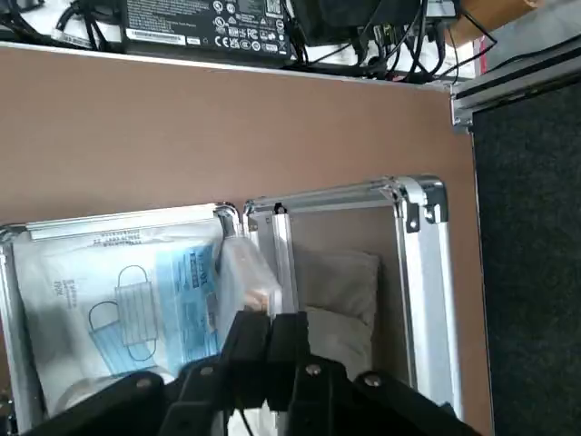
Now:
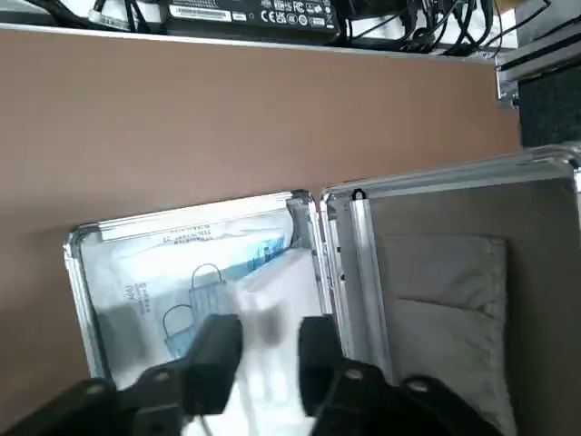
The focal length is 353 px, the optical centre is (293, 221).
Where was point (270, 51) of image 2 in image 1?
[226, 72]
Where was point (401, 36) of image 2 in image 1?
[355, 63]
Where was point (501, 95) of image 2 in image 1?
[455, 122]
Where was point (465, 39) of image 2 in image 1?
[417, 68]
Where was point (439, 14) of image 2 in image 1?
[391, 45]
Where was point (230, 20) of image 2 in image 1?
[184, 43]
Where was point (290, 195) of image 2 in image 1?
[215, 207]
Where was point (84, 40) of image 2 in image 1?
[44, 55]
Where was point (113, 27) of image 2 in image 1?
[75, 44]
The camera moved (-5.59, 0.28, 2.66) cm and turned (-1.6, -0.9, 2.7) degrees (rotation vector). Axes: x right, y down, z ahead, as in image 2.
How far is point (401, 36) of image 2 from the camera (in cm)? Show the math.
Same point in image 1: (355, 63)
Lens distortion: small
Corrected for the turn = (355, 63) rotated by (1.6, 0.9, -2.7) degrees = (354, 48)
Parallax in x = 354 - 401 = -47 px
Pixels from centre = 354 - 293 = 61 px
Depth = (focal length · move right - pixels from centre · move ahead) / parallax = (353 · (-5.59) - 61 · 2.66) / (-47) = (-1973.27 - 162.26) / (-47) = -2135.53 / (-47) = 45.4 cm
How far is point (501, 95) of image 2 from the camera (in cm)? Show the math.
Same point in image 1: (455, 122)
Lens distortion: small
Corrected for the turn = (455, 122) rotated by (1.6, 0.9, -2.7) degrees = (458, 103)
Parallax in x = 458 - 501 = -43 px
Pixels from centre = 458 - 293 = 165 px
Depth = (focal length · move right - pixels from centre · move ahead) / parallax = (353 · (-5.59) - 165 · 2.66) / (-43) = (-1973.27 - 438.9) / (-43) = -2412.17 / (-43) = 56.1 cm
